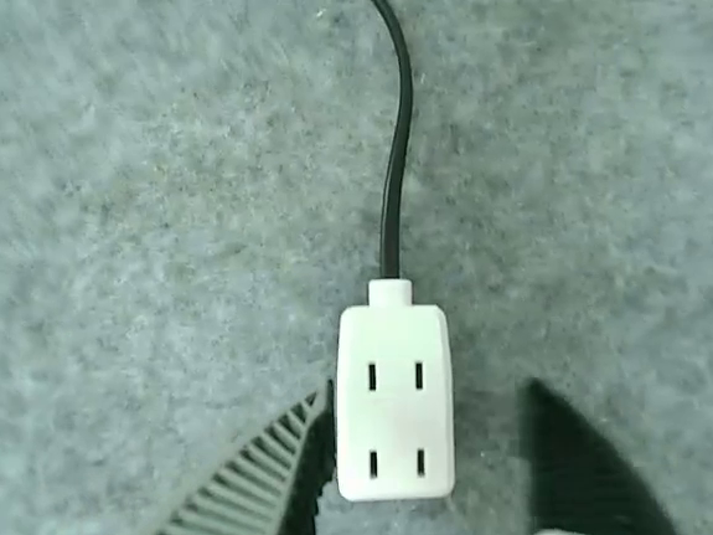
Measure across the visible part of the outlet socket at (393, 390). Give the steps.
True size ≈ 5.5 cm
Endpoints: (390, 279), (396, 497)
Apparent size = √((396 − 390)² + (497 − 279)²) = 218 px
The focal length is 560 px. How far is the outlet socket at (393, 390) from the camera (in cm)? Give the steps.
Depth = focal length × true size ÷ apparent size = 560 × 5.5 ÷ 218 = 14.1 cm
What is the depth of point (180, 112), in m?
0.164
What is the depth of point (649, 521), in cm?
8.3
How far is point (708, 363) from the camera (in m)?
0.163
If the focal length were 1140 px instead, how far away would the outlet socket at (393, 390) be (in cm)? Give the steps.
Depth = focal length × true size ÷ apparent size = 1140 × 5.5 ÷ 218 = 28.8 cm
